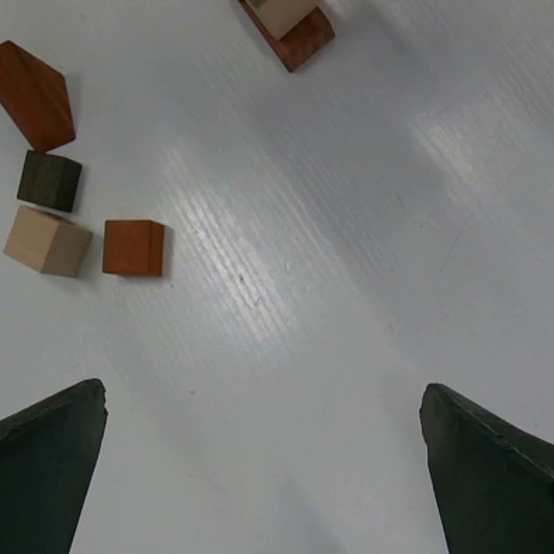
Along the approach direction, how far must the gripper still advance to reach the tan cube located at <47, 243>? Reply in plain English. -> For the fingertips to be even with the tan cube located at <47, 243>, the arm must advance 142 millimetres.
How much reach is still needed along the approach axis to get level with the dark cube located at <49, 180>? Reply in plain English. -> Along where the gripper points, the separation between its tips and the dark cube located at <49, 180> is 185 millimetres.
